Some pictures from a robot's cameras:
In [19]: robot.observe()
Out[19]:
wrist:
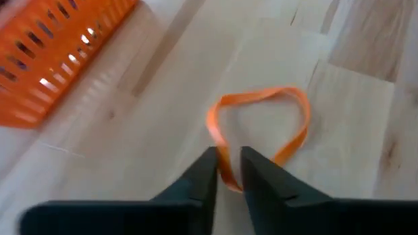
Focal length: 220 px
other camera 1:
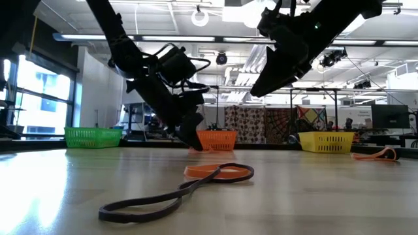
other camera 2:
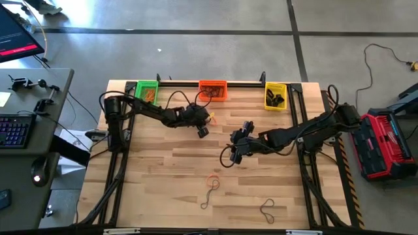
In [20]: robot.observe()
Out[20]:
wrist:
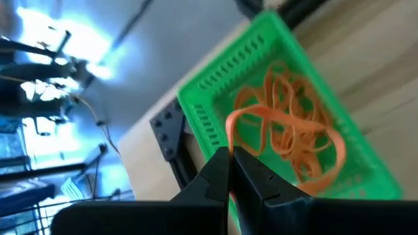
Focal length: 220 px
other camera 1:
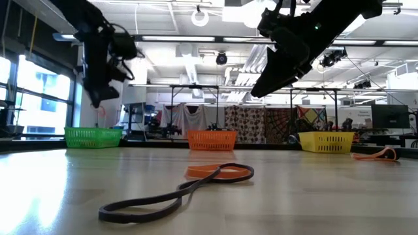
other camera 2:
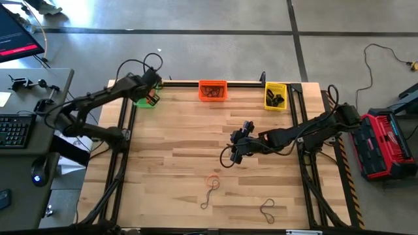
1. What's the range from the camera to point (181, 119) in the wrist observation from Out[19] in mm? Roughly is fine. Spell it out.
one hundred twenty-seven millimetres
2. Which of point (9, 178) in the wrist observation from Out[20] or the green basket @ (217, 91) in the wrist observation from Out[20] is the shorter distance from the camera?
the green basket @ (217, 91) in the wrist observation from Out[20]
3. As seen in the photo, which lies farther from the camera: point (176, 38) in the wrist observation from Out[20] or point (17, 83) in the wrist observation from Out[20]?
point (17, 83) in the wrist observation from Out[20]
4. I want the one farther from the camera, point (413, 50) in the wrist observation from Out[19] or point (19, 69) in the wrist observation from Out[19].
point (413, 50) in the wrist observation from Out[19]
